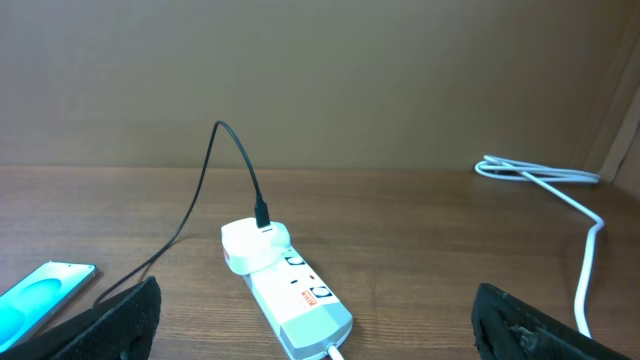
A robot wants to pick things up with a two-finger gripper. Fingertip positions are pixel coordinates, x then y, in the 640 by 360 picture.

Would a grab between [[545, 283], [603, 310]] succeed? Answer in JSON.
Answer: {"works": false, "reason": "off_balance"}

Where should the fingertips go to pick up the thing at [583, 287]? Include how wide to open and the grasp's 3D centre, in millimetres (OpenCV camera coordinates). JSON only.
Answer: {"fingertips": [[571, 255], [600, 266]], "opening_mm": 29, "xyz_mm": [328, 100, 392]}

